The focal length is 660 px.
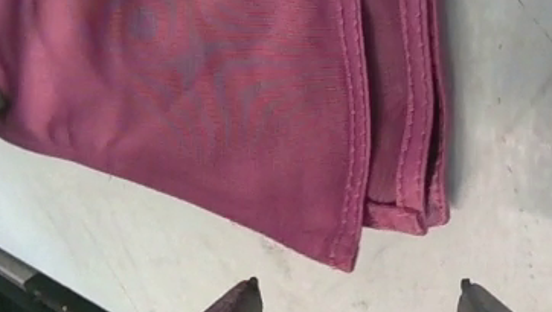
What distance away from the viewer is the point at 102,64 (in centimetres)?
25.1

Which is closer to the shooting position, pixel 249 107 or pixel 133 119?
pixel 249 107

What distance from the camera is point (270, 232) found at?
8.89 inches

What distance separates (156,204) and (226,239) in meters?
0.042

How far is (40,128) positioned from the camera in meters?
0.305

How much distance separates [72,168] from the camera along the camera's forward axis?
32.6cm

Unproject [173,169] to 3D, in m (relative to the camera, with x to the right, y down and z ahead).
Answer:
(-0.037, 0.006, 0.252)

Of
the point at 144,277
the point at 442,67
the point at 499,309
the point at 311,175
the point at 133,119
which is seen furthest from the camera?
the point at 144,277

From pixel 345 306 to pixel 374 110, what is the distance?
8.8cm

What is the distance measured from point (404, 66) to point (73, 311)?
35.3cm

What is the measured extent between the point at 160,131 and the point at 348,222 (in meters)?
0.087

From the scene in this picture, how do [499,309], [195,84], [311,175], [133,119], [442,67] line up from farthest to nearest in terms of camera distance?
1. [133,119]
2. [195,84]
3. [311,175]
4. [442,67]
5. [499,309]

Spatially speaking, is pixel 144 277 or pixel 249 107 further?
pixel 144 277

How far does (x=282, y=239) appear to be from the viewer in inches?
8.72

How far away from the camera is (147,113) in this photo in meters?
0.246

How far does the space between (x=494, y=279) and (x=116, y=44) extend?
0.150 meters

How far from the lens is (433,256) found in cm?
18.3

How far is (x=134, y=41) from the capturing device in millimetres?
229

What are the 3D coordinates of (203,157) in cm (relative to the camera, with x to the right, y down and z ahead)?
(-2.4, 0.1, 23.4)

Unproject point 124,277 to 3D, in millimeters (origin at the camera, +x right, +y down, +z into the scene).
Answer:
(-78, 64, 352)

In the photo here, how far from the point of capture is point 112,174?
28.7cm

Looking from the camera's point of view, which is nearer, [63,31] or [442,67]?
[442,67]

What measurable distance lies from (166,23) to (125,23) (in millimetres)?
23
